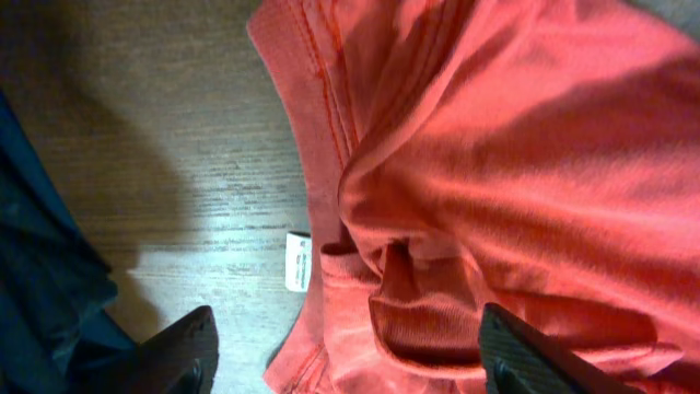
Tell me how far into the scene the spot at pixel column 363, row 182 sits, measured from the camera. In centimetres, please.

12.3 cm.

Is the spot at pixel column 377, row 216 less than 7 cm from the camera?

No.

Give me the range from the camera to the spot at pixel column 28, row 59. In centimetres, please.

12.1 cm.

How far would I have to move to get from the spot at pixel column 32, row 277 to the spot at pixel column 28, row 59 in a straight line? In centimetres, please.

8.1 cm.

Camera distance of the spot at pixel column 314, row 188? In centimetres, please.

13.5 cm.

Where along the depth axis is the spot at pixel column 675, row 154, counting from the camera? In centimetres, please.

10.5 cm.

